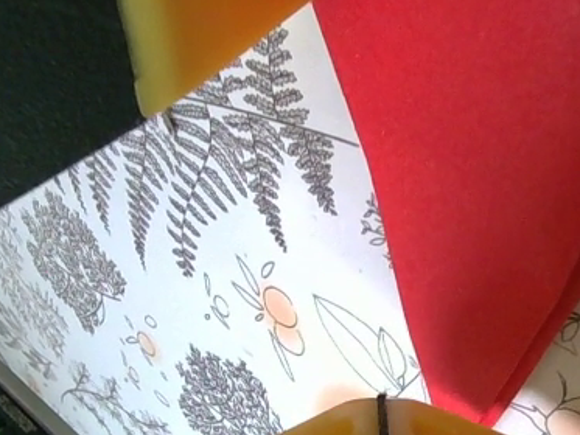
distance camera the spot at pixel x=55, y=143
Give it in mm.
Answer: 67 mm.
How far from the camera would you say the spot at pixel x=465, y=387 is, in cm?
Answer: 10.3 cm.
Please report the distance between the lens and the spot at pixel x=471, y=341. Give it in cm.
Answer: 9.7 cm.
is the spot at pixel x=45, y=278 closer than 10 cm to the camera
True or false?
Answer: False.
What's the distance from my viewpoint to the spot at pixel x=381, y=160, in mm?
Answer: 98 mm.
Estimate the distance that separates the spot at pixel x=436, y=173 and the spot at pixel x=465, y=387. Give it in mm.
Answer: 40 mm.
